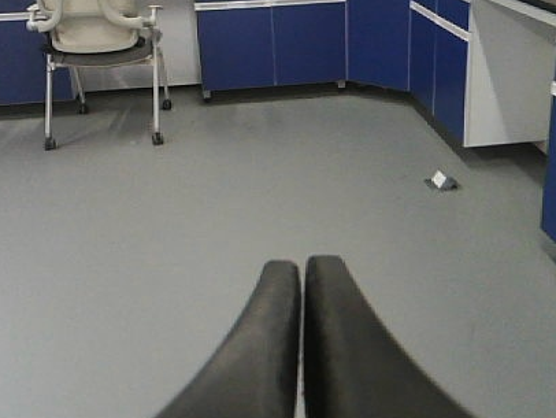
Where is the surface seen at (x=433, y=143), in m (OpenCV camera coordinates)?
(0.669, -0.282, 2.874)

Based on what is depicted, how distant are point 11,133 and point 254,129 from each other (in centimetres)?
116.6

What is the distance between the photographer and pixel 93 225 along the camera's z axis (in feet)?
7.766

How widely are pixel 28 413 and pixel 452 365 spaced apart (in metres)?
0.964

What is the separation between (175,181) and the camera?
104.62 inches

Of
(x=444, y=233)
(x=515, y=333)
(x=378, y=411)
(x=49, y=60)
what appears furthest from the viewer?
(x=49, y=60)

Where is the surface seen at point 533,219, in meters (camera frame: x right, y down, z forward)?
(0.845, 0.036, 2.234)

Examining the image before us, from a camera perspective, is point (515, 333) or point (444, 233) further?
point (444, 233)

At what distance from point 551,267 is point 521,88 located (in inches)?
33.93

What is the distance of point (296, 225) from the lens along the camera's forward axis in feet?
7.492

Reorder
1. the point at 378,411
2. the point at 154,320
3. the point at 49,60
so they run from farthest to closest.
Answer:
the point at 49,60
the point at 154,320
the point at 378,411

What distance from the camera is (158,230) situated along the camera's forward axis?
2.309 meters

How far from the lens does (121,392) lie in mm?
1621

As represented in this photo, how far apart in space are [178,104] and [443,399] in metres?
3.572

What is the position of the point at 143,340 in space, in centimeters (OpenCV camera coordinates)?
(-34.2, 33.1, 178.5)

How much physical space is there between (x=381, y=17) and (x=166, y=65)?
4.135 ft

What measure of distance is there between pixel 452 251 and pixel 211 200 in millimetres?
890

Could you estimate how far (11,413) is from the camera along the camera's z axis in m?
1.584

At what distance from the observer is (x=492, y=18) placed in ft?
7.876

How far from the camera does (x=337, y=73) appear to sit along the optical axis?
3537 mm

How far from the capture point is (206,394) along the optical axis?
79 mm

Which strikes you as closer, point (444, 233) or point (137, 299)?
point (137, 299)

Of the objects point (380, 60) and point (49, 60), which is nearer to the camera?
point (49, 60)
